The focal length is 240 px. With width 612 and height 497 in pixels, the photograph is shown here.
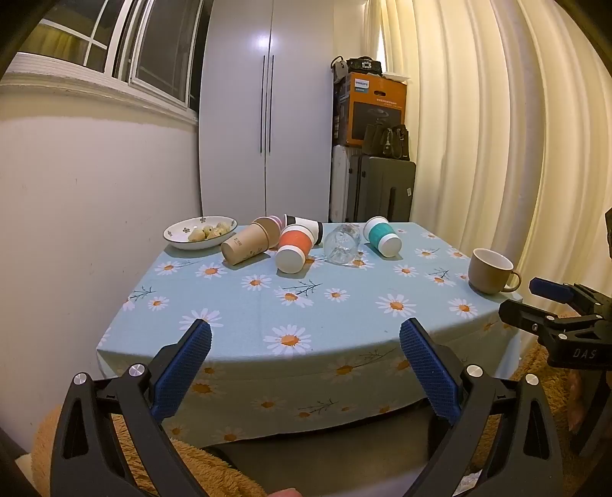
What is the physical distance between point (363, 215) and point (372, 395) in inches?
48.84

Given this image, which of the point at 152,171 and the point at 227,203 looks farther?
the point at 227,203

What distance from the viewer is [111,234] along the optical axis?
58.5cm

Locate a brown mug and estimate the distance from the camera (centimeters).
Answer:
(492, 269), 34.7 centimeters

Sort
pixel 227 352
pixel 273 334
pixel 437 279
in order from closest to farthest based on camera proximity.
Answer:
pixel 227 352 → pixel 273 334 → pixel 437 279

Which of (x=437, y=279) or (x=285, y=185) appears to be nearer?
(x=437, y=279)

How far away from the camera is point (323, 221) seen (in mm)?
1930

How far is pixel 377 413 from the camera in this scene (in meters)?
0.391

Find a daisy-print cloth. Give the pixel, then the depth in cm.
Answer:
(306,313), 34.6 cm

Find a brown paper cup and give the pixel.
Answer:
(245, 244)

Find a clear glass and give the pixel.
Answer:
[342,244]

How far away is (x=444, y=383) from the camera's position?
6.7 centimetres

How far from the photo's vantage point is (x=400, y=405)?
397mm

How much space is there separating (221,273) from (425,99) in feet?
4.948

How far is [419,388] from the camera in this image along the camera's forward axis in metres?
0.378

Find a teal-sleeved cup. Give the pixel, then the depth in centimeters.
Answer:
[383,236], 51.7 centimeters

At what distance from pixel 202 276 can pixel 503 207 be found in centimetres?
111.3

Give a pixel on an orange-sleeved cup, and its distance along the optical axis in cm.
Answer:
(295, 246), 43.4 cm

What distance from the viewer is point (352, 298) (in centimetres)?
38.3

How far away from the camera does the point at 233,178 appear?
1651 mm

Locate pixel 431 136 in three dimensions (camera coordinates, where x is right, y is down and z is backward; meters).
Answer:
(0.763, -0.733, -1.172)

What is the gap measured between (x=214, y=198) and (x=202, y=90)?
2.871 feet

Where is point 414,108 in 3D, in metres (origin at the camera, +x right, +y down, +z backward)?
(0.719, -0.987, -1.236)
